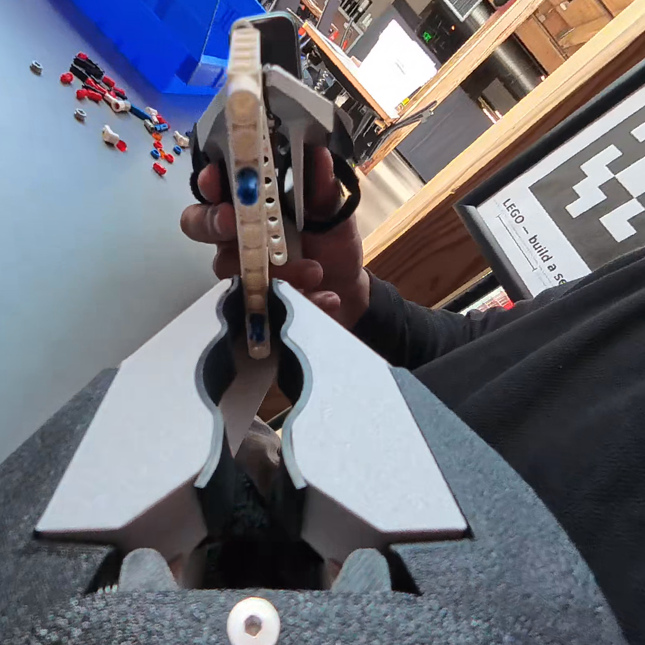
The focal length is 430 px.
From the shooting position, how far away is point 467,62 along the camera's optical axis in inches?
182.30

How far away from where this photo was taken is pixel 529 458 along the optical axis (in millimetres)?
245

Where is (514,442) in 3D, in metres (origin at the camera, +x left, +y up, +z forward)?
(-0.104, -0.068, 0.258)

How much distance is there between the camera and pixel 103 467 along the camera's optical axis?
6.8 cm

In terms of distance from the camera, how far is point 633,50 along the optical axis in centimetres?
67.0

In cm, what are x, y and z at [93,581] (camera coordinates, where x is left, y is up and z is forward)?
(3.1, -3.5, 5.3)

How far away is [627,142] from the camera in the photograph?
57.9cm

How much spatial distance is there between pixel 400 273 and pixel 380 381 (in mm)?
775

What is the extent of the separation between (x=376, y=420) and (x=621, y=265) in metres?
0.323

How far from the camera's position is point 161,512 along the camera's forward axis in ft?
0.205

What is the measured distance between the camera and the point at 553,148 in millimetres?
629

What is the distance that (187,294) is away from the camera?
257mm

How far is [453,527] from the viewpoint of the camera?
67mm

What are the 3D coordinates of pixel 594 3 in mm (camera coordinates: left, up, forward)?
(-3037, 3664, 5551)
